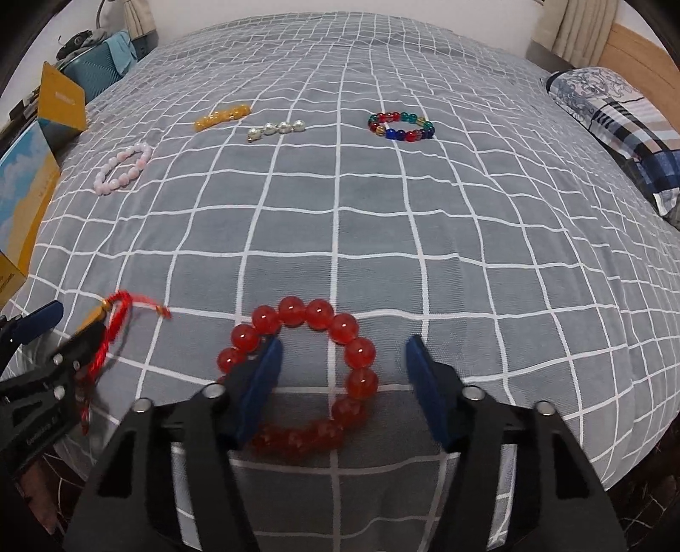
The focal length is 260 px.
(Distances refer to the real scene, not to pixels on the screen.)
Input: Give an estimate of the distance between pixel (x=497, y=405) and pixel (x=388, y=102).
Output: 31.0 cm
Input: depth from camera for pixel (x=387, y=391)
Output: 10.4 cm
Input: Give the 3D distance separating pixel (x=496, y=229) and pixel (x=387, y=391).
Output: 13.9 cm
